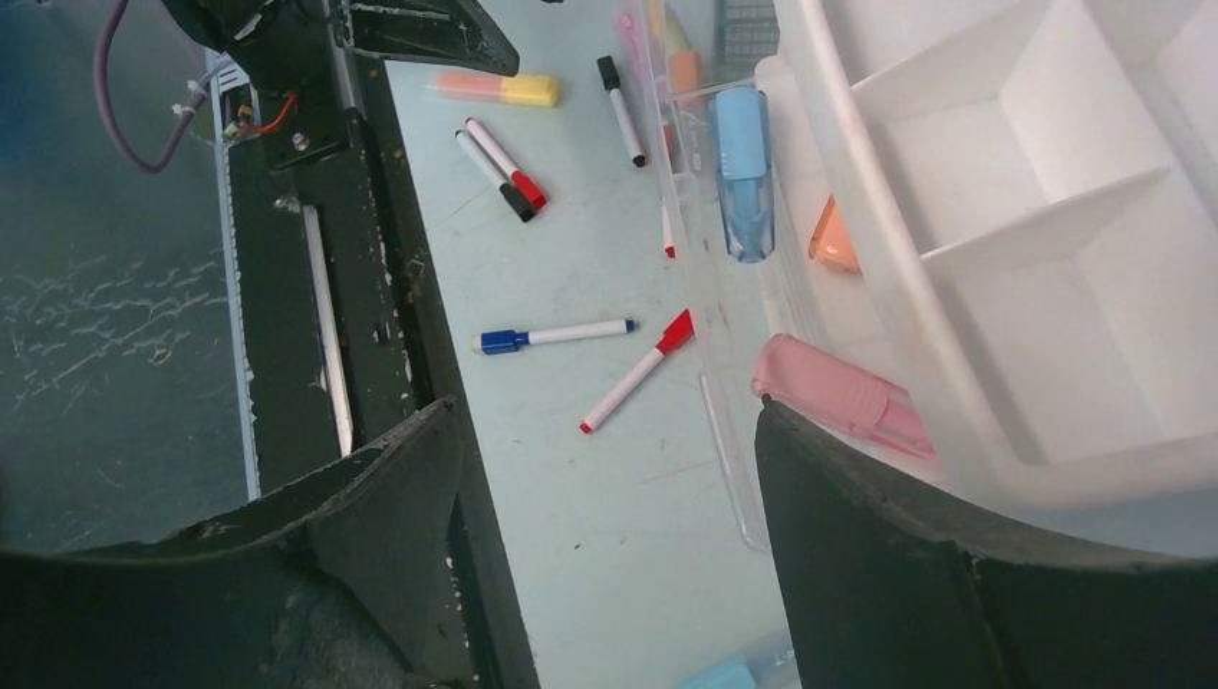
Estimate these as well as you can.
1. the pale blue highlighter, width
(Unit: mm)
approx. 23 mm
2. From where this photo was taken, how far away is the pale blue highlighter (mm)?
approx. 279 mm
